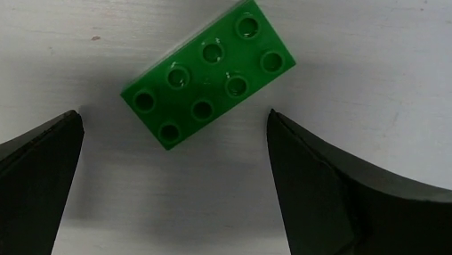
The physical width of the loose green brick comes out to 31mm.
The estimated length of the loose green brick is 63mm.
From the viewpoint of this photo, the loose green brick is 135mm away.
